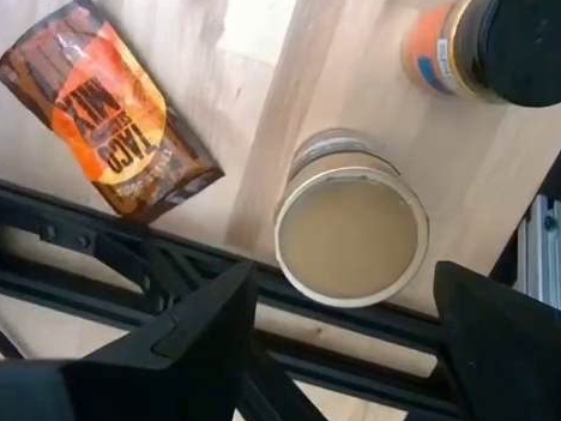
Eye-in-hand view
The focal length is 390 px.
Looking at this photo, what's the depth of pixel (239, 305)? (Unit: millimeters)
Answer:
About 88 mm
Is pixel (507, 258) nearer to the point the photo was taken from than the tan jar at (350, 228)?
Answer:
No
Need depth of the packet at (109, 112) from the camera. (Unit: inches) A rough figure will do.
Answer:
About 9 in
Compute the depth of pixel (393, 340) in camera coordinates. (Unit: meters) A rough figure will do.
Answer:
About 0.27 m
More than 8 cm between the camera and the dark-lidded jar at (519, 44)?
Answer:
Yes
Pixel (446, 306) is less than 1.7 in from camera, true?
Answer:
No
